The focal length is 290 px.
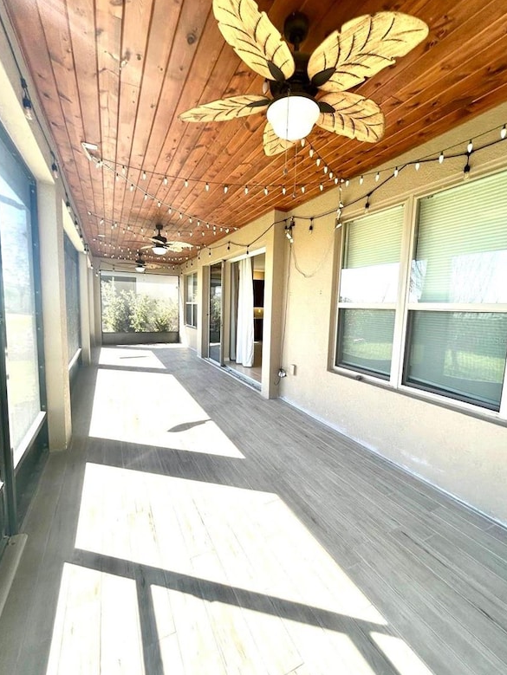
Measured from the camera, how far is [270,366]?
438 centimetres

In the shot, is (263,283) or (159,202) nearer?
(159,202)

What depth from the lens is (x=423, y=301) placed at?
253 centimetres

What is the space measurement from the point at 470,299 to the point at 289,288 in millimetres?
2373

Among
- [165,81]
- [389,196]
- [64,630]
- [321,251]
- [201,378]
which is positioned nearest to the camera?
[64,630]

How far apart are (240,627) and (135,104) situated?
3.05 m

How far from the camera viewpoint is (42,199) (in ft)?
8.43

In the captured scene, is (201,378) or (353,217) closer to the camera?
(353,217)

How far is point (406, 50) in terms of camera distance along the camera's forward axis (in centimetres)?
119

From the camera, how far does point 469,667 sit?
3.65 ft

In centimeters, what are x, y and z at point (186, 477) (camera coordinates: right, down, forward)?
(-54, 114, 234)

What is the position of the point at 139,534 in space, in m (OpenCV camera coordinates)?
(-0.69, 1.19, 1.75)

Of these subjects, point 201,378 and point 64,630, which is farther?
point 201,378

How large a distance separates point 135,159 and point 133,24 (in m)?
1.44

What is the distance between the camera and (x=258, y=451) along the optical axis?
2.81 m

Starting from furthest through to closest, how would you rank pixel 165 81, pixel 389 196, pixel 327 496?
pixel 389 196, pixel 327 496, pixel 165 81

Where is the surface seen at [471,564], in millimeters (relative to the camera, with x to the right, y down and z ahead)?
(1236, 1290, 1592)

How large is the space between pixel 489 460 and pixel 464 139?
7.71 feet

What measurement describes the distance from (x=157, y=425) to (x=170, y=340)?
7.19 m

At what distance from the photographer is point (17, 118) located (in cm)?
175

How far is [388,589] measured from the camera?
1.43 meters

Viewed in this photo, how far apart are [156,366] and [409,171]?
18.9 feet

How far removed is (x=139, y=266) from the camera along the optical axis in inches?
307
